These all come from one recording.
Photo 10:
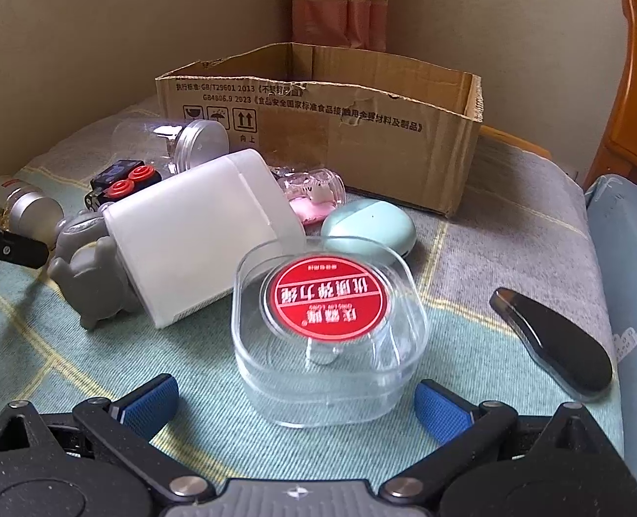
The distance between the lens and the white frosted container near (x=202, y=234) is 156 millimeters.
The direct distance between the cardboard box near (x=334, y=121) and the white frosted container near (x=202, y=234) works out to 128 millimeters.
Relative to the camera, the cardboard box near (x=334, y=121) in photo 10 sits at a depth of 233 millimeters.
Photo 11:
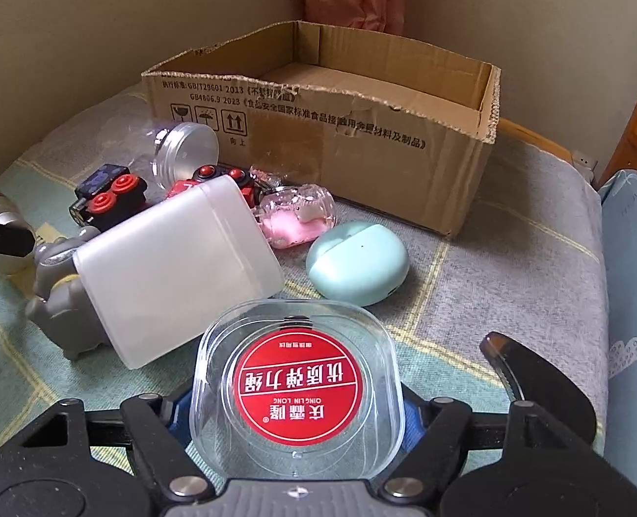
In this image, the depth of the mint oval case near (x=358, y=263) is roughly 185 millimeters.
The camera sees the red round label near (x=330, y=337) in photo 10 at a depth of 121 millimeters.
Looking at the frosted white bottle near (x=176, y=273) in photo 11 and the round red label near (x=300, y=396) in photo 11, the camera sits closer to the round red label.
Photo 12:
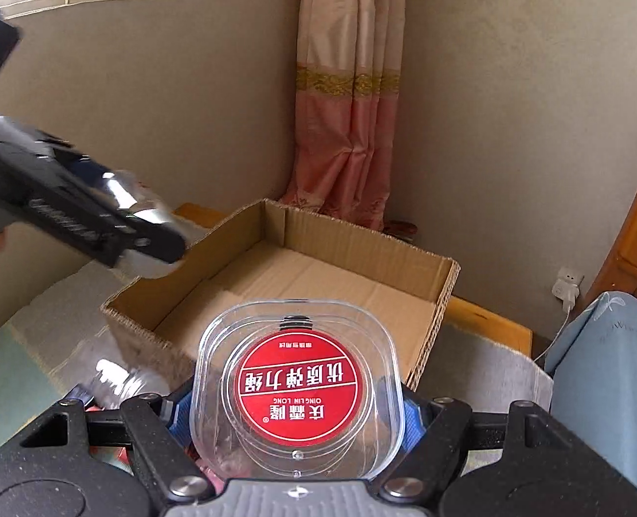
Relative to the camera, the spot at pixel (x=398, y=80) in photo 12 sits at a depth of 787 millimeters.
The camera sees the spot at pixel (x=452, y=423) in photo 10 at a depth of 104 millimeters.
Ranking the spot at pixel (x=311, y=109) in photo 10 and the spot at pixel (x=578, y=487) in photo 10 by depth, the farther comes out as the spot at pixel (x=311, y=109) in photo 10.
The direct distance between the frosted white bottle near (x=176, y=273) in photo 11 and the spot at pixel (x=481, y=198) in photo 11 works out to 233 millimeters.
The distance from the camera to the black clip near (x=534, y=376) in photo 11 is 156 millimeters.
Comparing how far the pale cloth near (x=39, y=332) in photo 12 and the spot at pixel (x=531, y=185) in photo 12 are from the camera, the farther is the spot at pixel (x=531, y=185) in photo 12.
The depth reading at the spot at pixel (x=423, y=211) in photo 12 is 1114 millimeters.
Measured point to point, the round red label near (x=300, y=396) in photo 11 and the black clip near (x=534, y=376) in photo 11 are 131 millimeters apart.
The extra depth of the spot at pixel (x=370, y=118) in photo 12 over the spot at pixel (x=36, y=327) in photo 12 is 471 millimeters.
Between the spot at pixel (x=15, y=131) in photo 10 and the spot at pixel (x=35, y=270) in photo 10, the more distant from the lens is the spot at pixel (x=15, y=131) in photo 10.
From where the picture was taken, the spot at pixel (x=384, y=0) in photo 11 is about 686 millimeters away.
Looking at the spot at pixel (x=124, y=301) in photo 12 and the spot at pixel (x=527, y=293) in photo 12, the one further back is the spot at pixel (x=527, y=293) in photo 12.
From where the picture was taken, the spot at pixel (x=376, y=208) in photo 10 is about 215 millimeters away.
